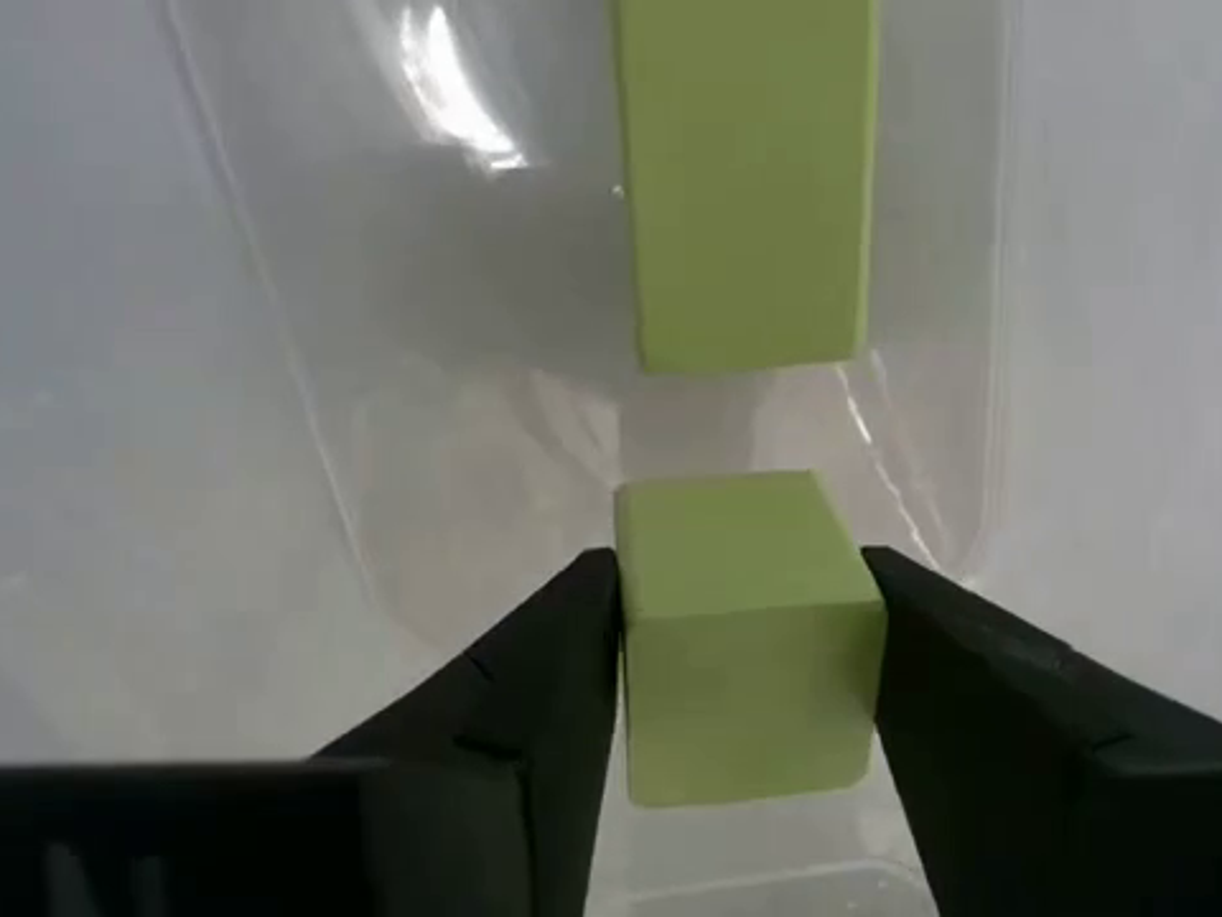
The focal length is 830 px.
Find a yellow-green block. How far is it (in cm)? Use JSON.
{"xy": [754, 620], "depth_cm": 9.1}
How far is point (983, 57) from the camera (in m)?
0.129
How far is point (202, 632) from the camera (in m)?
0.161
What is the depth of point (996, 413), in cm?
15.5
